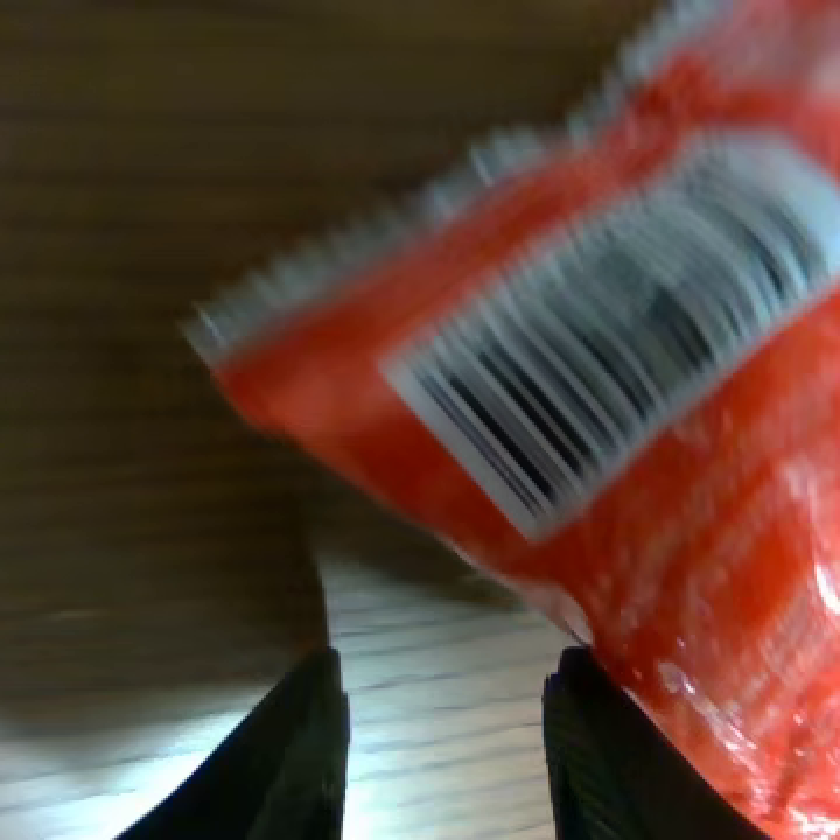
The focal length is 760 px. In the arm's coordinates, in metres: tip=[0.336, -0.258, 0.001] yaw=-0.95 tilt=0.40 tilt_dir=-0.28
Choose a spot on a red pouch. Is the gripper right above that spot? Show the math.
Red pouch: at (743, 360)
Going straight down, the gripper lands at: (409, 648)
Offset right in the picture ~ 0.023 m
Offset up in the picture ~ 0.044 m
Picture right, in the arm's axes = (cos(yaw), sin(yaw)) = (cos(-0.95), sin(-0.95)) = (0.582, -0.813)
Picture up, in the arm's axes = (-sin(yaw), cos(yaw)) = (0.813, 0.582)
Move = offset right * picture right + offset up * picture up = 0.023 * (0.582, -0.813) + 0.044 * (0.813, 0.582) = (0.049, 0.007) m
New position = tip + move = (0.336, -0.258) + (0.049, 0.007) = (0.385, -0.251) m
Length of the move = sqrt(0.049**2 + 0.007**2) = 0.049 m
Lined up (within 0.02 m)? 0.049 >= 0.02, so no
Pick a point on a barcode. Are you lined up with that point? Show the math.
Barcode: at (556, 374)
Going straight down, the gripper lands at: (409, 648)
Offset right in the picture ~ 0.005 m
Offset up in the picture ~ 0.043 m
Picture right, in the arm's axes = (cos(yaw), sin(yaw)) = (cos(-0.95), sin(-0.95)) = (0.582, -0.813)
Picture up, in the arm's axes = (-sin(yaw), cos(yaw)) = (0.813, 0.582)
Move = offset right * picture right + offset up * picture up = 0.005 * (0.582, -0.813) + 0.043 * (0.813, 0.582) = (0.038, 0.021) m
New position = tip + move = (0.336, -0.258) + (0.038, 0.021) = (0.374, -0.237) m
Length of the move = sqrt(0.038**2 + 0.021**2) = 0.043 m
Lined up (within 0.02 m)? 0.043 >= 0.02, so no
